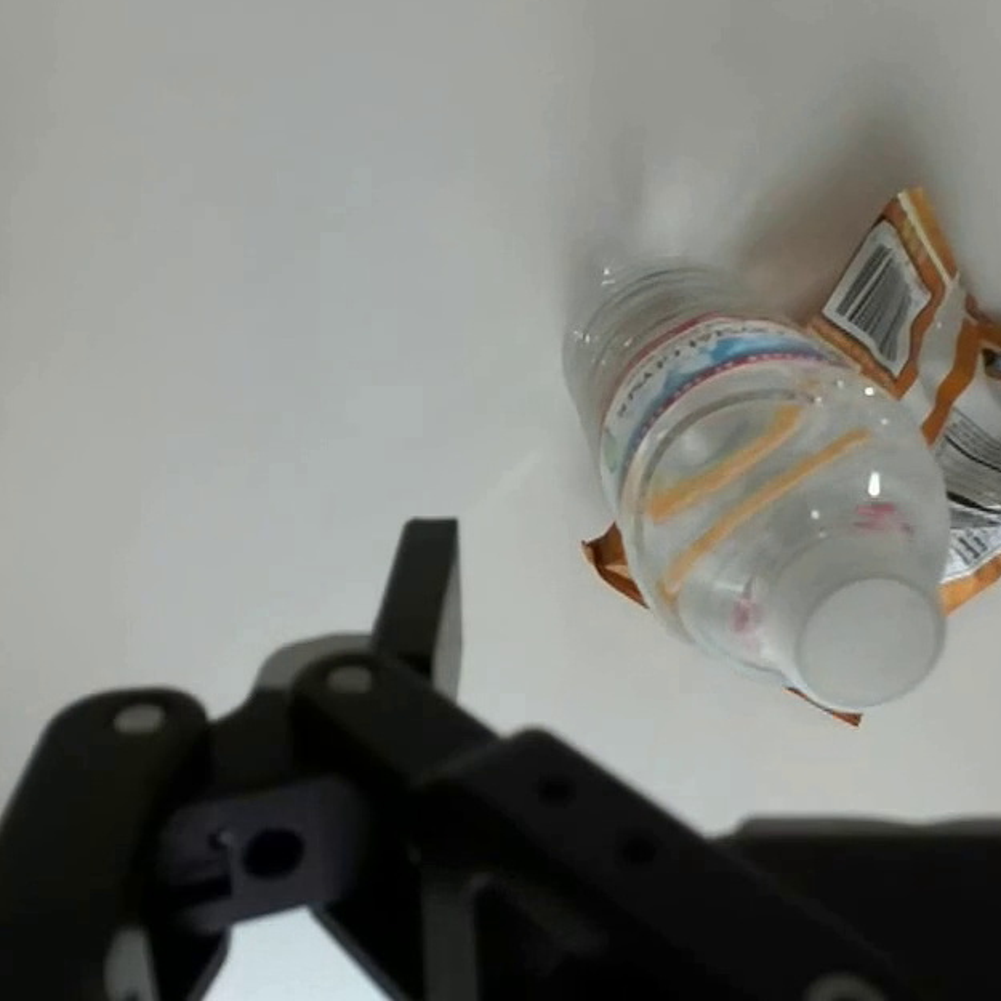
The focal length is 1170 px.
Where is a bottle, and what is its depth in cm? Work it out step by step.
Location: (767, 466)
Edge pixels: (621, 527), (917, 427)
Span in pixels = √((917 − 621)² + (527 − 427)²) = 312 px
True span ≈ 6.0 cm
Distance = focal length × true span / span in pixels = 1170 × 6.0 / 312 = 22.5 cm
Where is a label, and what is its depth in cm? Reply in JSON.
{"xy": [711, 346], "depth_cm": 24.8}
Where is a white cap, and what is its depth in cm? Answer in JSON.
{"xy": [867, 646], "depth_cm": 19.9}
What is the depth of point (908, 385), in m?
0.344
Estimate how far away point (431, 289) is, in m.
0.359
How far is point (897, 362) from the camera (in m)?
0.340
